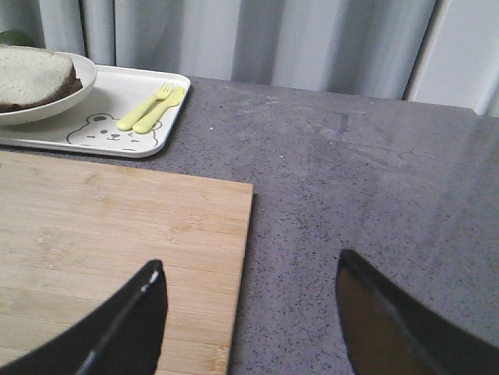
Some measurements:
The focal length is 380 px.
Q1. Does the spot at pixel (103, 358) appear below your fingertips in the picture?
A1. yes

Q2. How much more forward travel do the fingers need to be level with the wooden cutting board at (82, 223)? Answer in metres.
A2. 0.224

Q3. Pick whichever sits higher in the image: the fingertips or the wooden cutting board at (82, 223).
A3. the wooden cutting board at (82, 223)

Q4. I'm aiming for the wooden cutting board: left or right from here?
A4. left

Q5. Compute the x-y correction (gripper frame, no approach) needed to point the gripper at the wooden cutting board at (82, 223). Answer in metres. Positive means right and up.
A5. [-0.159, -0.095]

